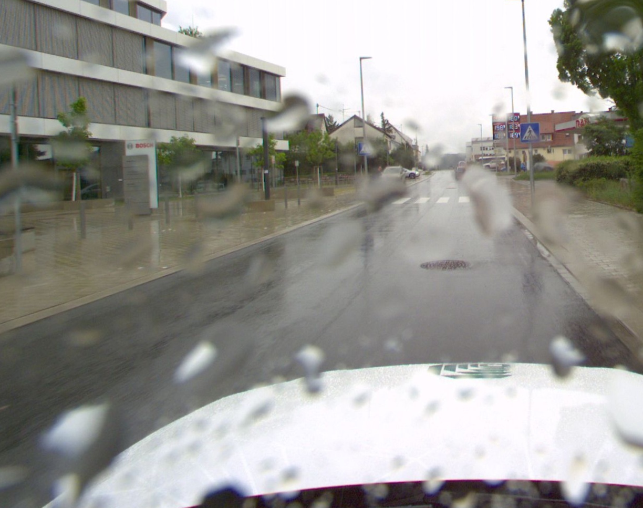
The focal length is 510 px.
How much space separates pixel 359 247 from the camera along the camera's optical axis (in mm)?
30364

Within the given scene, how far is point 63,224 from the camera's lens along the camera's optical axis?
32433 millimetres

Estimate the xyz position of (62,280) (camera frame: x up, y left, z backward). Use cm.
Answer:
(-28, 350, -877)

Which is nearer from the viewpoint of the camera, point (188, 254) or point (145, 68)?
point (188, 254)

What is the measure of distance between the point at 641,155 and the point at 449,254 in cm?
685

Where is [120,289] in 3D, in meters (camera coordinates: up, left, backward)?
(-0.39, 2.46, -7.84)

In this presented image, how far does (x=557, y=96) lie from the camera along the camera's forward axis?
16834mm

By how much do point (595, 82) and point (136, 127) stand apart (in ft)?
115

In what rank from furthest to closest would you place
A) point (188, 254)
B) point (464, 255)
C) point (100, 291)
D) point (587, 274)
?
point (188, 254) > point (464, 255) > point (100, 291) > point (587, 274)

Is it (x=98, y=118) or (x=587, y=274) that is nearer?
(x=587, y=274)

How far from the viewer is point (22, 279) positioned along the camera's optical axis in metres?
9.07

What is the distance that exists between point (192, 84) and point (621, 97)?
38.9 meters

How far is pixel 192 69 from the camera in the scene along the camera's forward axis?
4845 cm

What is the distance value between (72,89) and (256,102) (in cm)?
1934

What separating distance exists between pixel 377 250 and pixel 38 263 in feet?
69.0

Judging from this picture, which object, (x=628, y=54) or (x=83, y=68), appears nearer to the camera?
(x=628, y=54)

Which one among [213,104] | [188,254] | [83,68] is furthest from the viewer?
[213,104]

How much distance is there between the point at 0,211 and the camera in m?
29.8

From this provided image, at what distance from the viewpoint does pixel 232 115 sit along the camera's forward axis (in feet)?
173

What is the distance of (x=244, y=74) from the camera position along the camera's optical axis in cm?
5469

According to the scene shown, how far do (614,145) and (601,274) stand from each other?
1566 inches

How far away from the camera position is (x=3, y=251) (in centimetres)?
942

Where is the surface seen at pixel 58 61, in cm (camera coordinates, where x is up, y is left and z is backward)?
(1277, 1661, -3796)
